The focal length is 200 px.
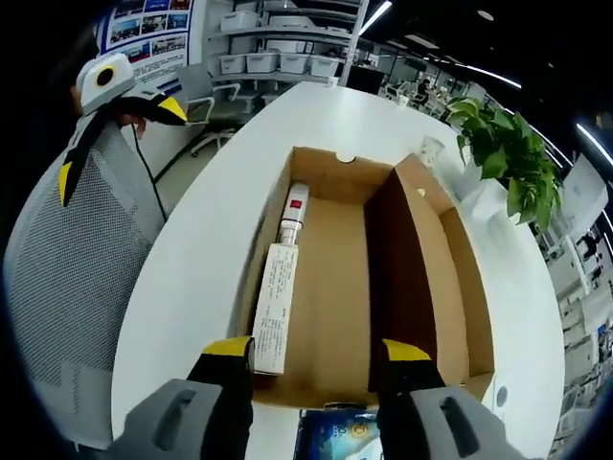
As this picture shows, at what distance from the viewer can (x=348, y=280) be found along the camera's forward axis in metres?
0.251

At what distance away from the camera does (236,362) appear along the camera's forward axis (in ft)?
0.252

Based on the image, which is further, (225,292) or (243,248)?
(243,248)

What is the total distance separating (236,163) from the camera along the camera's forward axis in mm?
357

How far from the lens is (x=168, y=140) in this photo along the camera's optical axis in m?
1.234

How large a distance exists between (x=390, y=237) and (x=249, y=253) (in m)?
0.182

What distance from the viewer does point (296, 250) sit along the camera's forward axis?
0.190 meters

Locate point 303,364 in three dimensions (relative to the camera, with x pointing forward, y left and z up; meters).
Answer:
(0.184, 0.014, -0.122)

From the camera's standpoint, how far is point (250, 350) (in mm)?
93

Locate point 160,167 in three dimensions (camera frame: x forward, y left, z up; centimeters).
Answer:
(127.6, 137.4, 70.1)

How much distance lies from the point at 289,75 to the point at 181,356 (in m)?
2.194

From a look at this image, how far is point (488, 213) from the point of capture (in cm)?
38.7

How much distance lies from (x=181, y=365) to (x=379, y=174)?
363mm

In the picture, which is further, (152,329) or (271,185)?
(271,185)

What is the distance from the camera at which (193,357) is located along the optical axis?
0.544ft

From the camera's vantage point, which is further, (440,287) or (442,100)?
(442,100)

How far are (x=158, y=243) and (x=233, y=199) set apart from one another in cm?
14.0
